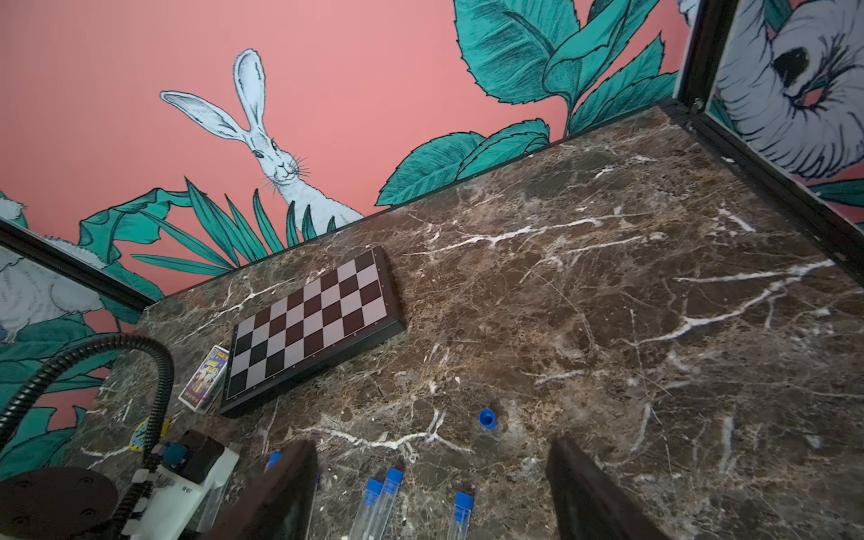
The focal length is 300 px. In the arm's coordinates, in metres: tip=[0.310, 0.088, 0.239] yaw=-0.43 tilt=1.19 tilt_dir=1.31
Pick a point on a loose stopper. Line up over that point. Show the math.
Loose stopper: at (487, 417)
Where the gripper would land: (528, 512)
Offset right in the picture ≈ -0.024 m
Offset up in the picture ≈ 0.071 m
Picture right, in the arm's axes = (cos(yaw), sin(yaw)) = (cos(-0.43), sin(-0.43)) = (0.909, -0.417)
Picture up, in the arm's axes = (-sin(yaw), cos(yaw)) = (0.417, 0.909)
Move = offset right × picture right + offset up × picture up = -0.024 × (0.909, -0.417) + 0.071 × (0.417, 0.909) = (0.008, 0.075) m
New position = tip + move = (0.310, 0.088) + (0.008, 0.075) = (0.318, 0.163) m
Length of the move = √(0.008² + 0.075²) = 0.075 m
Lined up already (within 0.02 m)? 0.075 ≥ 0.02, so no
